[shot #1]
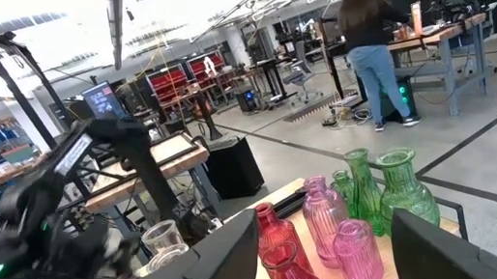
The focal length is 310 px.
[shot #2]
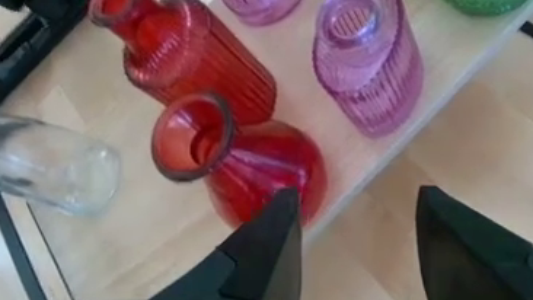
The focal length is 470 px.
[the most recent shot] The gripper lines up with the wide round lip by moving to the left.
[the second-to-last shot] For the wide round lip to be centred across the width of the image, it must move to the left.
